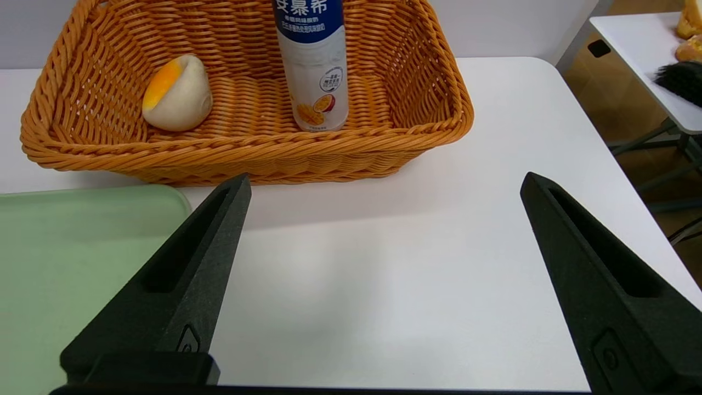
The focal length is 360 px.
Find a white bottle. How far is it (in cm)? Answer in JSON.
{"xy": [312, 61], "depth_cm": 25.8}
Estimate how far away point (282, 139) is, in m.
0.234
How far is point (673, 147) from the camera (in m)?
1.374
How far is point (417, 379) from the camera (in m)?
0.245
